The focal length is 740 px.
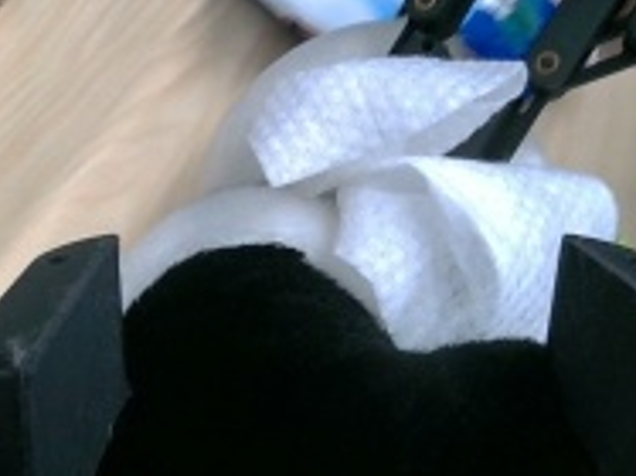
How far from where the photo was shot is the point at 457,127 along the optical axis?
0.152 metres

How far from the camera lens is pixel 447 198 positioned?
0.491 ft

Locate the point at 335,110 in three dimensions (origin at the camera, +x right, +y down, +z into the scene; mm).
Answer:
(3, -24, 142)

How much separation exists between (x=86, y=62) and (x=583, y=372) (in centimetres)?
30.8

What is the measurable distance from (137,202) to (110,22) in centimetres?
11.7

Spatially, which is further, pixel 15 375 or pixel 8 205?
pixel 8 205

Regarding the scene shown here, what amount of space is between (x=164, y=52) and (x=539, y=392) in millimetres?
309

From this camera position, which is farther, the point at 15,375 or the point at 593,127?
the point at 593,127

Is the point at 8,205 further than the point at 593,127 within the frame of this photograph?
No

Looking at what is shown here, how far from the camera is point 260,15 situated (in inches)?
15.95

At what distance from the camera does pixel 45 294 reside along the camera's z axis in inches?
3.20

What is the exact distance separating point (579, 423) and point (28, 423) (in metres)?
0.066

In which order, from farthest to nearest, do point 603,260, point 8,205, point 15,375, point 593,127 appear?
point 593,127 → point 8,205 → point 603,260 → point 15,375

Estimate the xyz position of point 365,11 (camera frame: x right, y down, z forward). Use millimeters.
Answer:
(23, -113, 369)

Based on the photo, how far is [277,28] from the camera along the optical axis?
40.1 cm

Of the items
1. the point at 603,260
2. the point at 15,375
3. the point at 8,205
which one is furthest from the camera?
the point at 8,205

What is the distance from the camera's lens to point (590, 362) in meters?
0.092

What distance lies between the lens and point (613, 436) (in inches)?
3.43

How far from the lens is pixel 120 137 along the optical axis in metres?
0.325

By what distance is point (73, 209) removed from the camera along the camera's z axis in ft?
0.972

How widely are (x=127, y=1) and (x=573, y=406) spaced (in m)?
0.347

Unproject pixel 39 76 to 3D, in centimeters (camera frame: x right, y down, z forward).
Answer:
(-12.9, -7.5, 33.3)
